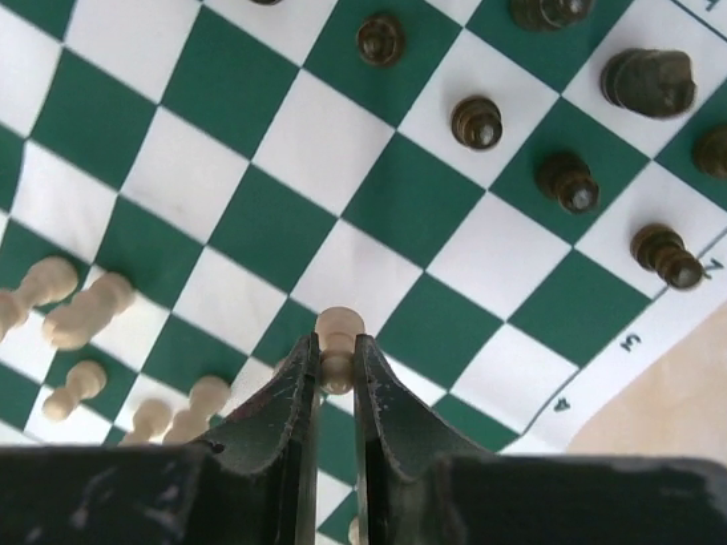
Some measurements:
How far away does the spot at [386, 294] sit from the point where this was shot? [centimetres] Close to 19.9 centimeters.
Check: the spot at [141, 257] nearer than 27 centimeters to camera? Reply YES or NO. YES
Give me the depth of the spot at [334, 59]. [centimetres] About 16.7 centimeters.
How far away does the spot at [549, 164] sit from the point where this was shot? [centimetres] Approximately 16.9 centimeters.
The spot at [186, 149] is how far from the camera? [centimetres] Somewhere near 18.4 centimeters.
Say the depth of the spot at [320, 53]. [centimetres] The depth is 16.7 centimeters.
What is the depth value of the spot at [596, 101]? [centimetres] The spot at [596, 101] sits about 16.4 centimeters away.
